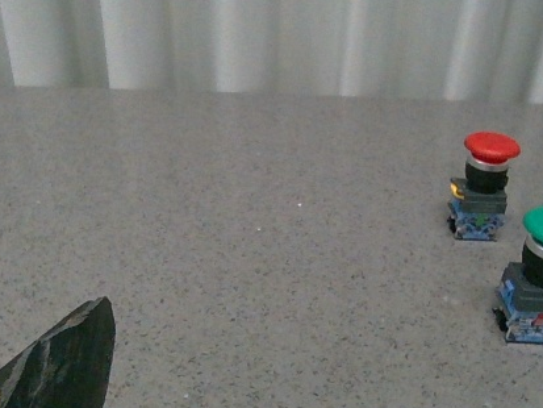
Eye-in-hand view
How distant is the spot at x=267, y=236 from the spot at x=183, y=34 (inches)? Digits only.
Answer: 15.9
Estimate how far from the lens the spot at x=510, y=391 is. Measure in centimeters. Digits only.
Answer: 27.2
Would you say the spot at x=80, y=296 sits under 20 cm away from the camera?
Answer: No.
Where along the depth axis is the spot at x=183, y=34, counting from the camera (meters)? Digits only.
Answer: 0.697
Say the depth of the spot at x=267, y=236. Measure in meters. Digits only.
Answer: 0.401
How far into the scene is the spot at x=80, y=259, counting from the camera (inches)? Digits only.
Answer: 14.6
